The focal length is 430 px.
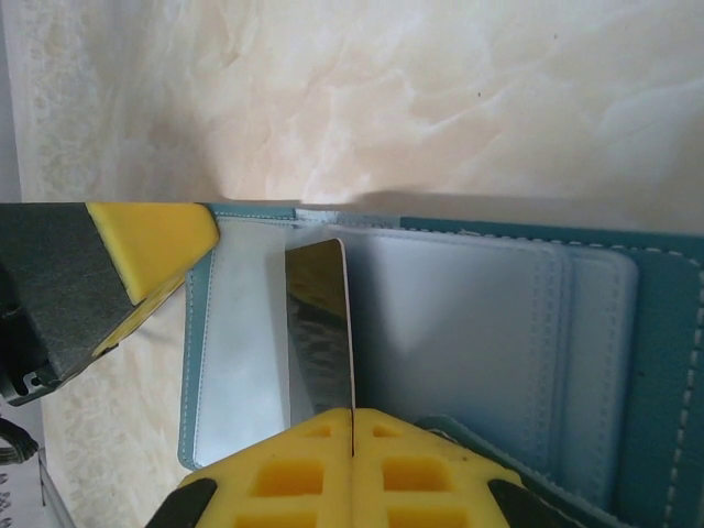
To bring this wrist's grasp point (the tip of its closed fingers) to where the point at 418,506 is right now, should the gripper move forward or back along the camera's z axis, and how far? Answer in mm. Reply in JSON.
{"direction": "back", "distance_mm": 36}

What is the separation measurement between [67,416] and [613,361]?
0.49 m

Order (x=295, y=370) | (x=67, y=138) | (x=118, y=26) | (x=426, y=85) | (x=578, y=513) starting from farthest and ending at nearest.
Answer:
(x=67, y=138) > (x=118, y=26) > (x=295, y=370) > (x=426, y=85) > (x=578, y=513)

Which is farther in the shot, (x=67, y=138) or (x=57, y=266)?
(x=67, y=138)

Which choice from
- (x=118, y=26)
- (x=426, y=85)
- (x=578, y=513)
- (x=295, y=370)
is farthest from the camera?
(x=118, y=26)

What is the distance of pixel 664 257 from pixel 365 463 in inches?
2.20

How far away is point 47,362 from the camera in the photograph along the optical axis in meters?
0.14

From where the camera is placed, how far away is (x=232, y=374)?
15.5 centimetres

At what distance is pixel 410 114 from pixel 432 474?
7.4 centimetres

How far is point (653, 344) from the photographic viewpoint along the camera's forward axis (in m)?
0.07

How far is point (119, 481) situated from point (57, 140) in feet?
0.88

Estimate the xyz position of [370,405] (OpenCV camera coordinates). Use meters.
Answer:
(0.005, 0.034, 0.109)

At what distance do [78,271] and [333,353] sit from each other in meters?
0.09

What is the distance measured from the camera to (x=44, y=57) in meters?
0.35

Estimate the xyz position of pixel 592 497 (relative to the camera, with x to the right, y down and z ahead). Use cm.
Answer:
(4.1, 3.9, 7.2)

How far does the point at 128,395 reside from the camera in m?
0.27

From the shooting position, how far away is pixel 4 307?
134mm

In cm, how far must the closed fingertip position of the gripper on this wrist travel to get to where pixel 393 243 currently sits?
4.3

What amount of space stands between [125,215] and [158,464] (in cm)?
16.8

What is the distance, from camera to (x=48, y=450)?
1.666 ft

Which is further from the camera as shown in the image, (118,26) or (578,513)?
(118,26)

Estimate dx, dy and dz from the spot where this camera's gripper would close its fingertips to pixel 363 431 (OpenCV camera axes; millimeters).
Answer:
(1, -5, -14)

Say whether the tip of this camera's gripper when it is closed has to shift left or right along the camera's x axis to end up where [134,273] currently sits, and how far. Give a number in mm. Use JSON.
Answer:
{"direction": "left", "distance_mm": 69}

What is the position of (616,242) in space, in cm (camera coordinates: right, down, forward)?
(4.4, -0.4, 7.1)

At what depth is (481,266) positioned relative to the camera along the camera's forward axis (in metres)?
0.09

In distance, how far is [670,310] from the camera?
0.06 m

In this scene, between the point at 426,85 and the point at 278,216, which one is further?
the point at 278,216
